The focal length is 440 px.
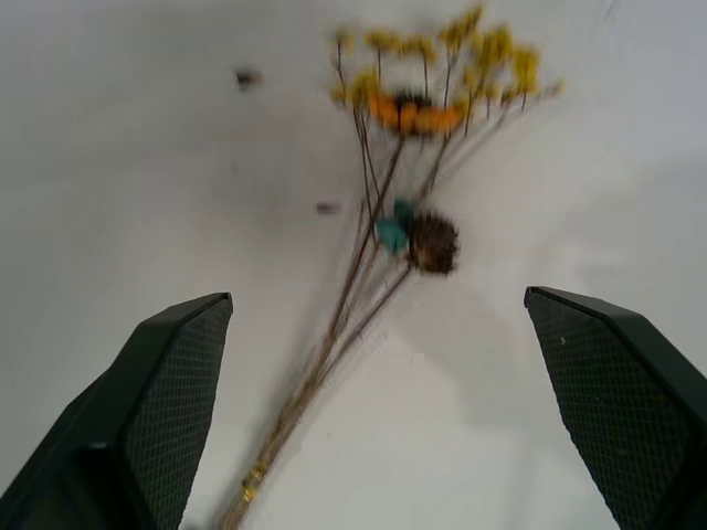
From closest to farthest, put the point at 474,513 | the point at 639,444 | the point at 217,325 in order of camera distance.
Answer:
1. the point at 639,444
2. the point at 217,325
3. the point at 474,513

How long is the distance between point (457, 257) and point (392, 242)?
30 mm

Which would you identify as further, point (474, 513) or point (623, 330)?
point (474, 513)

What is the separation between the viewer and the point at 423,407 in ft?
0.60

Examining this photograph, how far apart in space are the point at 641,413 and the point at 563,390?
0.02 m

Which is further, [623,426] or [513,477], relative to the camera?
[513,477]

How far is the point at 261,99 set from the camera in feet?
0.64

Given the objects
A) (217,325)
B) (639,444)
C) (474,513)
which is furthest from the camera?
(474,513)

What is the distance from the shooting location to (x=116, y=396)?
6.1cm

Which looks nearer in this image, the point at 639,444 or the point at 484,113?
the point at 639,444

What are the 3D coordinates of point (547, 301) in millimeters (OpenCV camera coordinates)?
(45, 9, 97)

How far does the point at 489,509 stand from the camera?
0.577ft

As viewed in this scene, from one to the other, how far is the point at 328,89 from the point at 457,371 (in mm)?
135

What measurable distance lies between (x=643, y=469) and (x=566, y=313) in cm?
3.2

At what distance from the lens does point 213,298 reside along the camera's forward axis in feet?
0.32

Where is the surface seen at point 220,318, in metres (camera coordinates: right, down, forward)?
(-0.028, 0.012, 0.097)

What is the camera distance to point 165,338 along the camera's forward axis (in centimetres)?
7.3

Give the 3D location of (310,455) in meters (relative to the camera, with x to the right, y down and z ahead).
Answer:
(-0.015, 0.081, 0.181)

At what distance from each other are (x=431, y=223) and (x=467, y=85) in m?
0.07

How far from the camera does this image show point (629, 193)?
0.19 m

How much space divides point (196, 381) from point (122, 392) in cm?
2.0

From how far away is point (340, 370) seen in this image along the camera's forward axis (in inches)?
7.26

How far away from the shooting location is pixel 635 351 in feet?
0.23
